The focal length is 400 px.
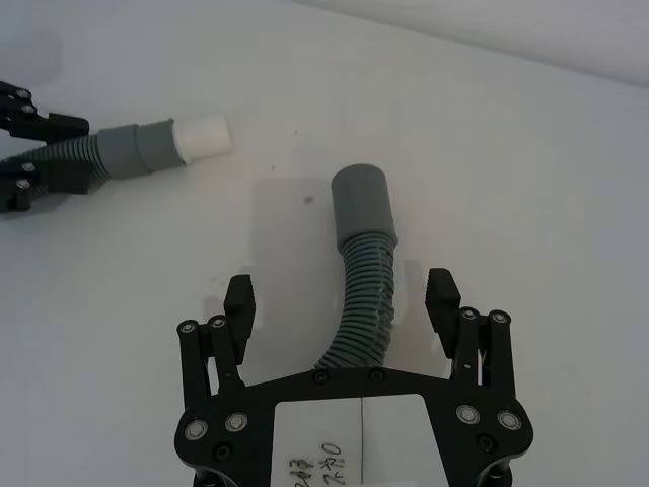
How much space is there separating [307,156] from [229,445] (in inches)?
5.28

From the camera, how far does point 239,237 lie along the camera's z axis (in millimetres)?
176

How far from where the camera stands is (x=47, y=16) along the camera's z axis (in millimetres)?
244

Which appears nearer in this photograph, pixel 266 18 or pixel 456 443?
pixel 456 443

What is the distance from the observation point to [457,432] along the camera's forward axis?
0.325 ft

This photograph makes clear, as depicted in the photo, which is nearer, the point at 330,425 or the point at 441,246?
the point at 330,425

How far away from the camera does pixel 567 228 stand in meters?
0.177

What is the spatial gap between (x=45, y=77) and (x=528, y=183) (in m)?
0.263

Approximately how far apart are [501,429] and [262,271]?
0.346 ft

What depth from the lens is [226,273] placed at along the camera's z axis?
0.169 metres

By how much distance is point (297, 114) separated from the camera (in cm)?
20.7

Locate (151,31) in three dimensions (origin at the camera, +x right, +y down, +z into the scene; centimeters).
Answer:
(-10.5, -12.7, 23.7)

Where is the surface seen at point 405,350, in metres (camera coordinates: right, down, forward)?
(0.030, 0.041, 0.154)

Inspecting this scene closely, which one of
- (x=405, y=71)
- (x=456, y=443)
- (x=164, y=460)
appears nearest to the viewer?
(x=456, y=443)

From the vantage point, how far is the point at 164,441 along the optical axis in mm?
141

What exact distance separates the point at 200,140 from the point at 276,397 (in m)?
0.129

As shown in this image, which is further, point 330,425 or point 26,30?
point 26,30

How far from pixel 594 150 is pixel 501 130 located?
46 mm

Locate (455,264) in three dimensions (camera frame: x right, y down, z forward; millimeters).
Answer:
(55, 9, 170)

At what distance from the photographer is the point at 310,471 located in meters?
0.091

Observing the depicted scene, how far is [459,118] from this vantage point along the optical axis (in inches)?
8.06

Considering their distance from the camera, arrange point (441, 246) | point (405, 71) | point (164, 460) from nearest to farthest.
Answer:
point (164, 460) → point (441, 246) → point (405, 71)

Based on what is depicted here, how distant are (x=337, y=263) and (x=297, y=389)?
0.069m
